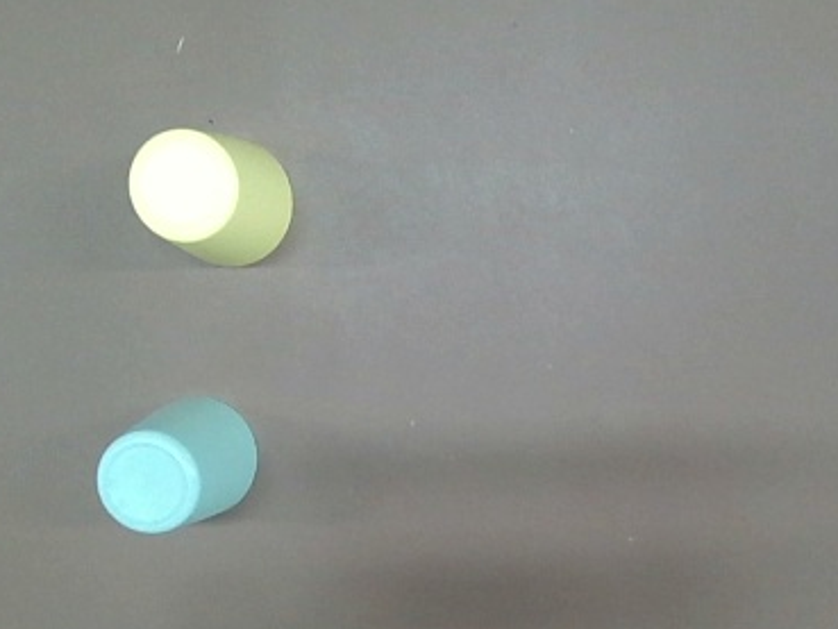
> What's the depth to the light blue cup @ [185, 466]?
46.4 centimeters
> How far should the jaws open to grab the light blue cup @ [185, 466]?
6.2 centimeters
